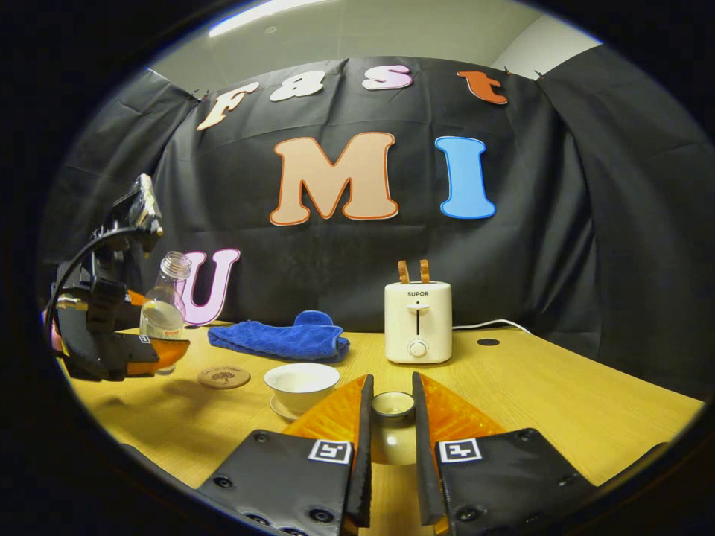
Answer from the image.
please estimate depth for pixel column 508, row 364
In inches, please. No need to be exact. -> Looks like 13 inches.
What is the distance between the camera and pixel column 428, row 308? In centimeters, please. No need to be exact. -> It's 42 centimeters away.
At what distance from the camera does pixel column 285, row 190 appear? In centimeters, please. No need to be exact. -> 68 centimeters from the camera.
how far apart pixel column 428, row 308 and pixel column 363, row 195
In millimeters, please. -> About 432 millimeters.
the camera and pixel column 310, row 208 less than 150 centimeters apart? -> Yes.
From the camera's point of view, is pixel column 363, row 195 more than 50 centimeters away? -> Yes.
